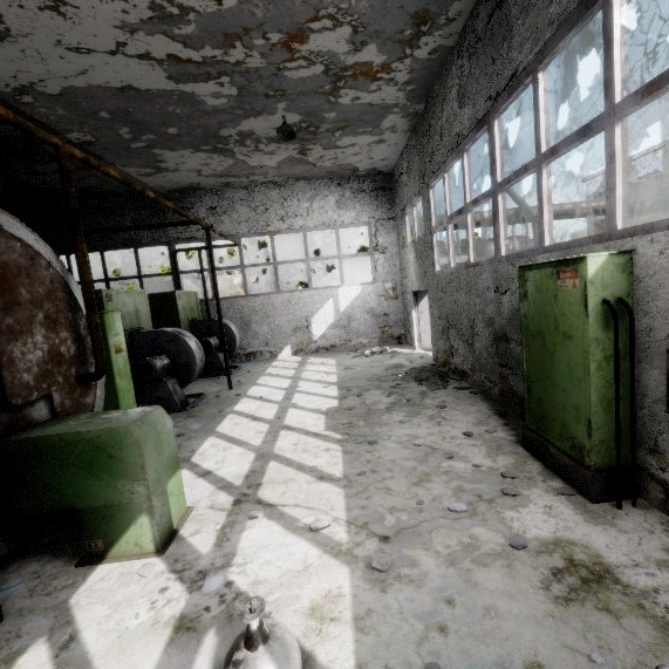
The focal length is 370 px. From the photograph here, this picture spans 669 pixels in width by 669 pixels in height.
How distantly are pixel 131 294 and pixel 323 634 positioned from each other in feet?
30.3

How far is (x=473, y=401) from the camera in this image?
7.25 metres

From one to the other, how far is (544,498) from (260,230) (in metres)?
13.7

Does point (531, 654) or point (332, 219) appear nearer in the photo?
point (531, 654)

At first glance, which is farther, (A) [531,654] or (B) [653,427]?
(B) [653,427]

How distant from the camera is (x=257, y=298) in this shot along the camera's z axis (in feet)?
50.6

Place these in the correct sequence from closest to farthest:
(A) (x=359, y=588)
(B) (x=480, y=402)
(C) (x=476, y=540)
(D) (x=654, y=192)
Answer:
(A) (x=359, y=588) → (C) (x=476, y=540) → (B) (x=480, y=402) → (D) (x=654, y=192)

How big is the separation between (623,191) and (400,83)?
6.60m

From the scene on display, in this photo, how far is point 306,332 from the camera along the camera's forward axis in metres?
15.6

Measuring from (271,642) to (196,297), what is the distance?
1322cm

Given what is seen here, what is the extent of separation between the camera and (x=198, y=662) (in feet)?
8.36

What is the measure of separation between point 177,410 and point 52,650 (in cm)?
635

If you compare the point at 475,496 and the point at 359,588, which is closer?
the point at 359,588

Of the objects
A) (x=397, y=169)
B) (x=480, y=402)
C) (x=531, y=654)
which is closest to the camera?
(x=531, y=654)

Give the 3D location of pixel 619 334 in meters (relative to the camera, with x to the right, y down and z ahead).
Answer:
(2.76, 0.00, 3.52)

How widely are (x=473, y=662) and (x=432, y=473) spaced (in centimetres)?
241

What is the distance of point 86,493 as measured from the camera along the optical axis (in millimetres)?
3720

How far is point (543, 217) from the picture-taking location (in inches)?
194

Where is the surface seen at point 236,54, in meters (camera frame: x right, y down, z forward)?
(-1.80, -5.16, 7.06)

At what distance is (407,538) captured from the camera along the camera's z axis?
351 centimetres

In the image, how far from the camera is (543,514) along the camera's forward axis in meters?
3.59

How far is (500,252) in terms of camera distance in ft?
20.6

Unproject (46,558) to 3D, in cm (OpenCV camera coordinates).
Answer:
(-293, 229, 393)
